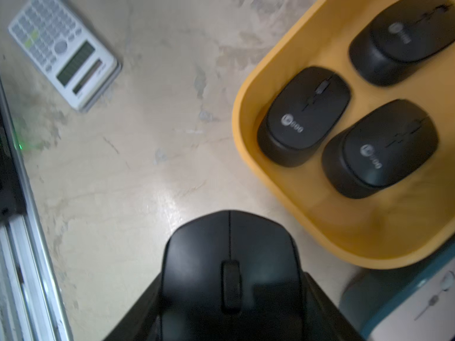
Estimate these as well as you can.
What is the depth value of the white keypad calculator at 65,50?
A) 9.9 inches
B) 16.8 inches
A

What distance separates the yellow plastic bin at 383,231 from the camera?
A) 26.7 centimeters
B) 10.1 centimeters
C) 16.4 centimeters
C

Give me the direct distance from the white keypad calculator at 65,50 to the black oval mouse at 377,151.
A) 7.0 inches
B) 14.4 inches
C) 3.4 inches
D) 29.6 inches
B

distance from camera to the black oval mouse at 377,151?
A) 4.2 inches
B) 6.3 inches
B

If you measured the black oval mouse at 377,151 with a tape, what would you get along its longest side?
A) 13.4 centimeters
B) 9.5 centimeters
B

